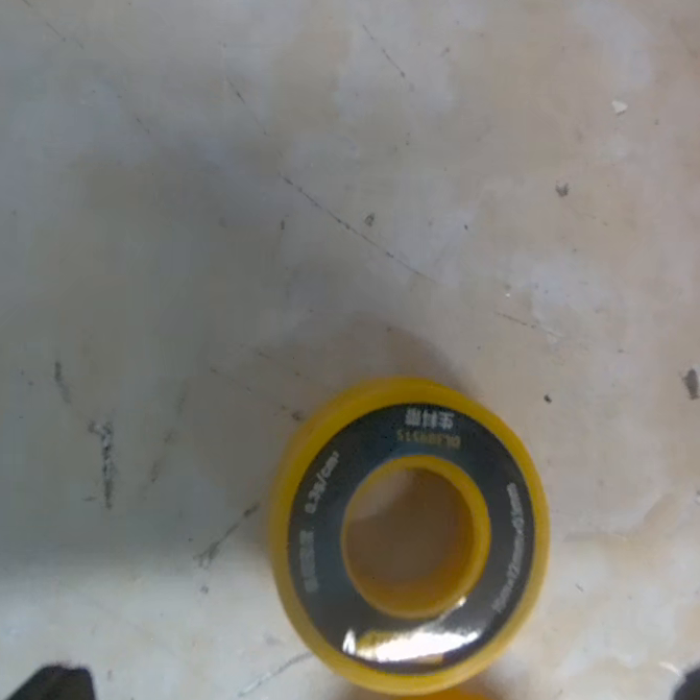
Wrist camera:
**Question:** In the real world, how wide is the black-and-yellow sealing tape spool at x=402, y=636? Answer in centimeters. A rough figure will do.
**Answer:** 5 cm

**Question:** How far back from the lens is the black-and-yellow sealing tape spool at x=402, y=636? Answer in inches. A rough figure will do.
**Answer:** 5 in

